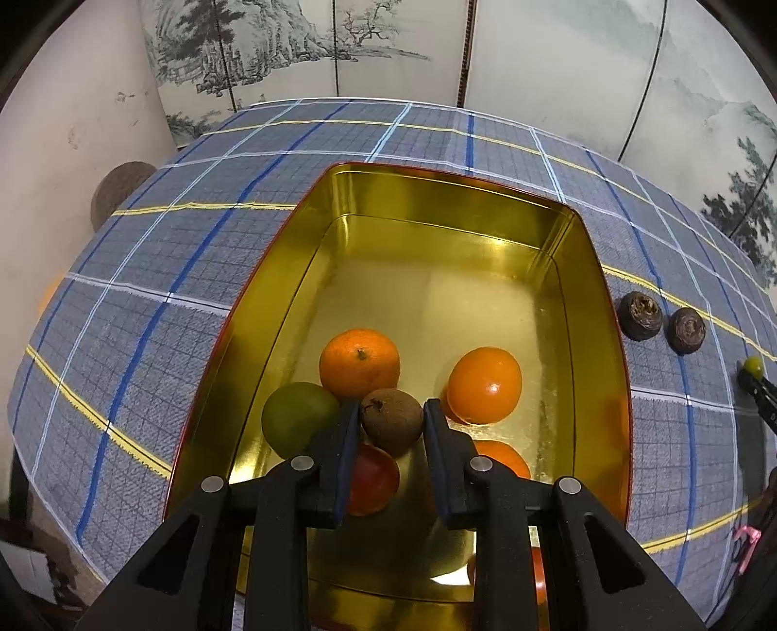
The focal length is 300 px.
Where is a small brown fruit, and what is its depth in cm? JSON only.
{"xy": [391, 422], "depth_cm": 10.7}
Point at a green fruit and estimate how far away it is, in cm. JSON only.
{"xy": [296, 418], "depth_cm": 11.0}
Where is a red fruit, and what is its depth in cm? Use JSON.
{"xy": [371, 477], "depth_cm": 10.4}
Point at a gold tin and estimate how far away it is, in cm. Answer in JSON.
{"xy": [601, 309], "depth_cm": 13.1}
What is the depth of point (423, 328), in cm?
17.0
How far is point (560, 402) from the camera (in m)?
0.146
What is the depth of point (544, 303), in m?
0.182
